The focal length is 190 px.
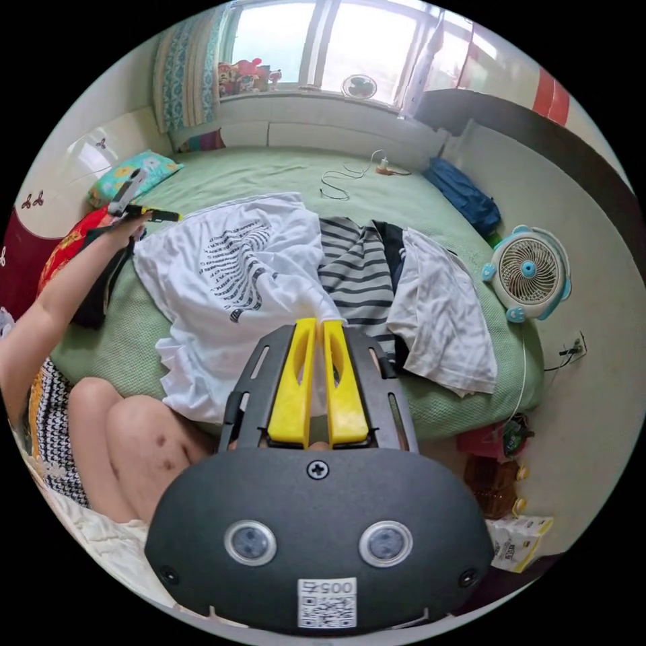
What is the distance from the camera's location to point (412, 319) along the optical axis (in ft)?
0.920

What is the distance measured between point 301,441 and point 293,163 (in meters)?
1.101

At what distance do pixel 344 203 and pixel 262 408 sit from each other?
2.080 ft

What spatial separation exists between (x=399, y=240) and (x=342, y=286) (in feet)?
0.605

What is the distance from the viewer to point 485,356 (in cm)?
30.3

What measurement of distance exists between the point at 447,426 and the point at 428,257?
34.3 cm

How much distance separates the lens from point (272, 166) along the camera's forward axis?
2.238 feet

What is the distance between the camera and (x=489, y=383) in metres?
0.293

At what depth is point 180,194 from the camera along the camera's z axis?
50.3 centimetres

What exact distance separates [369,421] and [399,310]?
0.816 ft

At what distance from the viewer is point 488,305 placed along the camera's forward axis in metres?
0.407

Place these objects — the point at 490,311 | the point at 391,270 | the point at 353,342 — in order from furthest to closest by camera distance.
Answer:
1. the point at 490,311
2. the point at 391,270
3. the point at 353,342

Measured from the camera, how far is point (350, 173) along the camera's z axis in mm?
723

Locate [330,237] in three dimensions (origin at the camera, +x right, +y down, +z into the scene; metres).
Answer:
(0.011, -0.195, 0.389)

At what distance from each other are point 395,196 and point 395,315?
0.668m

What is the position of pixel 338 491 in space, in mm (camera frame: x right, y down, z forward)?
(4, 45, 40)

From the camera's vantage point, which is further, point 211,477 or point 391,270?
point 391,270

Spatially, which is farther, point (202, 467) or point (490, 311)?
point (490, 311)

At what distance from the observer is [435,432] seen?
29.0cm

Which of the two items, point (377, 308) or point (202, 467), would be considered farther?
point (377, 308)

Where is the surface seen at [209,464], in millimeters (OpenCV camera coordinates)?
(-36, 43, 42)

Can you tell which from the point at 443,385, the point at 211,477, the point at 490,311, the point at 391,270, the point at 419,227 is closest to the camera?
the point at 211,477

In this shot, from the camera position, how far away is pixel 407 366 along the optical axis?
27.2cm
